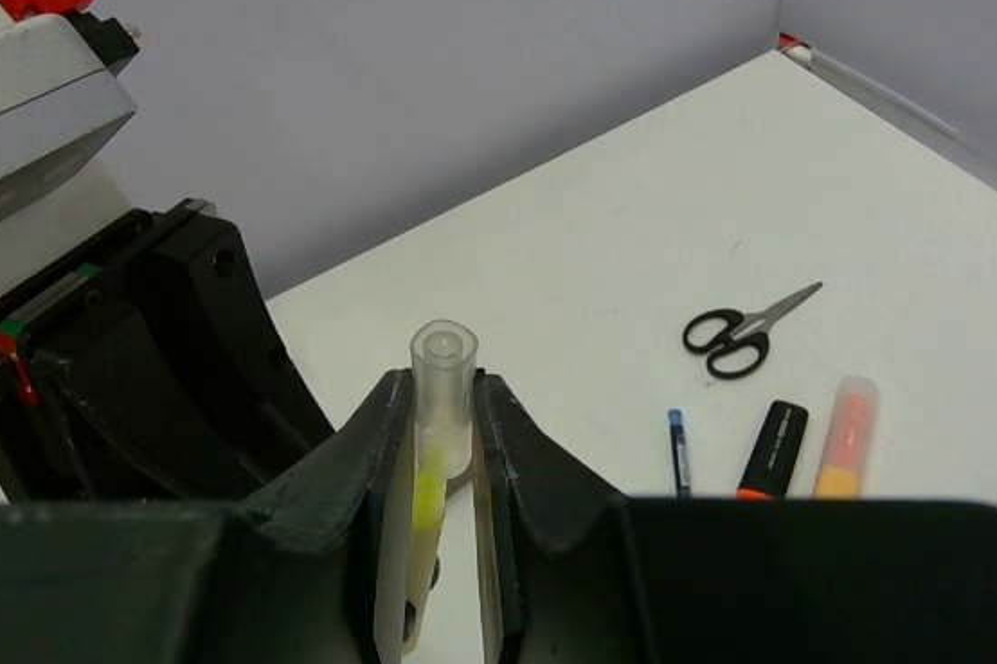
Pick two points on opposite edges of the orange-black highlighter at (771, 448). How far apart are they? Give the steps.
True size ~ 2.6 cm
Opposite edges: (757, 443), (797, 457)
Size in the image = sqrt((797 - 757)**2 + (457 - 443)**2) = 42 px
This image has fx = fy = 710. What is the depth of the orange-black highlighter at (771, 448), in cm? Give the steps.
Depth = focal length * true size / size in the image = 710 * 2.6 / 42 = 44.0 cm
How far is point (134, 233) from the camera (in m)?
0.187
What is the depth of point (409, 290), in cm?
64.8
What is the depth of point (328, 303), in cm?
66.5
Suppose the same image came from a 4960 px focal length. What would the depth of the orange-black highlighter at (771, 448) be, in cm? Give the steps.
Depth = focal length * true size / size in the image = 4960 * 2.6 / 42 = 307.0 cm
